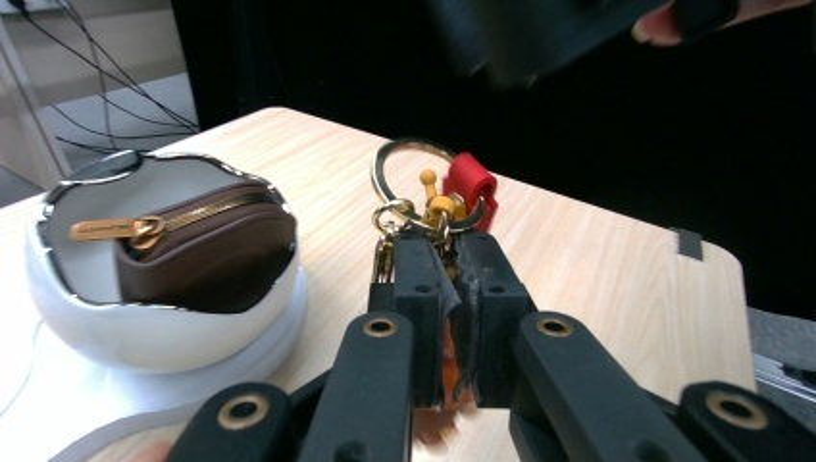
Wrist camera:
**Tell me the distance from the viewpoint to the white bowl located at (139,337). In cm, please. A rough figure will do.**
Depth: 19 centimetres.

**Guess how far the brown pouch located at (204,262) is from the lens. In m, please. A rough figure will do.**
About 0.19 metres from the camera.

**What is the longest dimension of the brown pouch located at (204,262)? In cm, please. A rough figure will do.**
Roughly 9 centimetres at its longest.

